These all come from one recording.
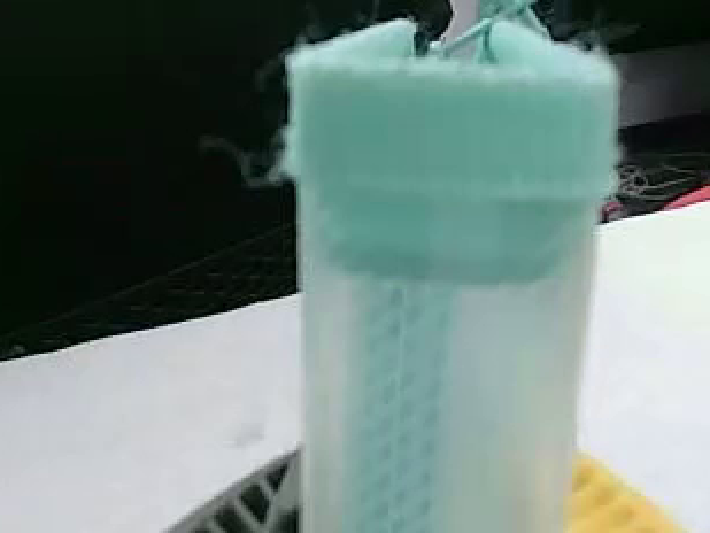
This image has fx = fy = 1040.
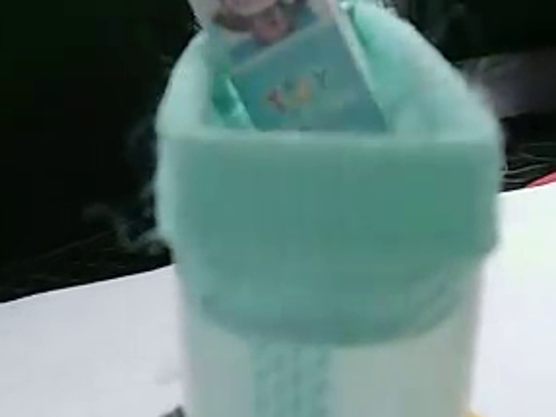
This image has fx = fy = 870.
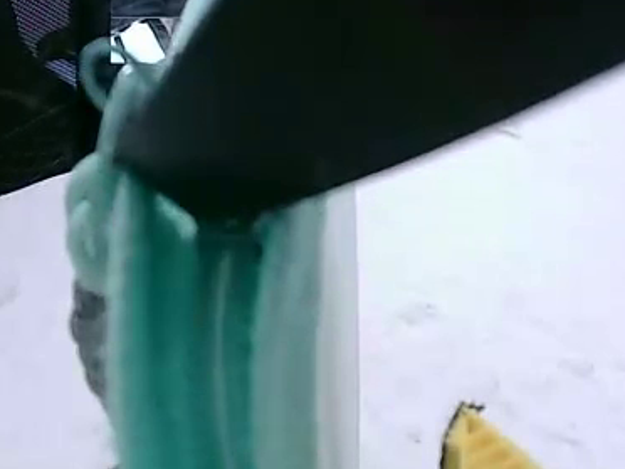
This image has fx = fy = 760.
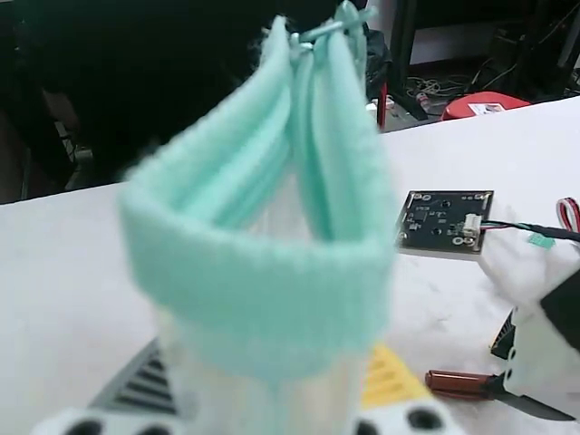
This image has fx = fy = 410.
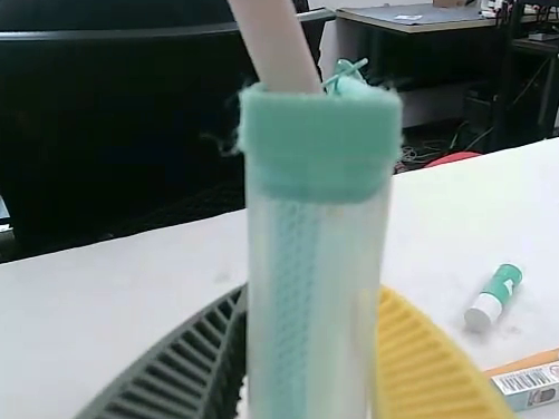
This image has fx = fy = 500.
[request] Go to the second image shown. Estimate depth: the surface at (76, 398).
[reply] ~0.429 metres
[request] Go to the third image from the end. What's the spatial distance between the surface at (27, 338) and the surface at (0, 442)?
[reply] ~0.075 metres
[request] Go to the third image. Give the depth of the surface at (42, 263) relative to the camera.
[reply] ~0.460 metres
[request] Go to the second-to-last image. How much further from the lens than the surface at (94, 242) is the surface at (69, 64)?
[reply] ~0.116 metres
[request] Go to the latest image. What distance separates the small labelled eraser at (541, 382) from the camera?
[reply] ~0.295 metres
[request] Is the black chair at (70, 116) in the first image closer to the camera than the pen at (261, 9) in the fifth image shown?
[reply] nope
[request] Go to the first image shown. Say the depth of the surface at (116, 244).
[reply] ~0.730 metres
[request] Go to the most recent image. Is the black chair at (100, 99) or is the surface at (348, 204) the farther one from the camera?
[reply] the black chair at (100, 99)
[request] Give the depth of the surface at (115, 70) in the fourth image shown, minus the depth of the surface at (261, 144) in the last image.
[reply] 0.437 metres
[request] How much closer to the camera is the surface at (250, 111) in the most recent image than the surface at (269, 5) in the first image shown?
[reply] 0.564 metres
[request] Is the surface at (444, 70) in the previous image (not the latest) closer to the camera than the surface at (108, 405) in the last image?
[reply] nope
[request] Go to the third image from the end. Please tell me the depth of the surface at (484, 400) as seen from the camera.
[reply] ~0.355 metres
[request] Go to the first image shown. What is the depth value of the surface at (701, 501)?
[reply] ~0.394 metres
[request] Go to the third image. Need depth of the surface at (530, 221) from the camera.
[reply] ~0.484 metres
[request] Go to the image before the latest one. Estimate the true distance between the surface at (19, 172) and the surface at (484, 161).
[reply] ~1.342 metres
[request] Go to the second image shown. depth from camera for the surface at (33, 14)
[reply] ~0.591 metres
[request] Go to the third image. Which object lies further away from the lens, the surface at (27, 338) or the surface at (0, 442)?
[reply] the surface at (27, 338)
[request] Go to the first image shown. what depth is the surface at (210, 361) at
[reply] ~0.514 metres
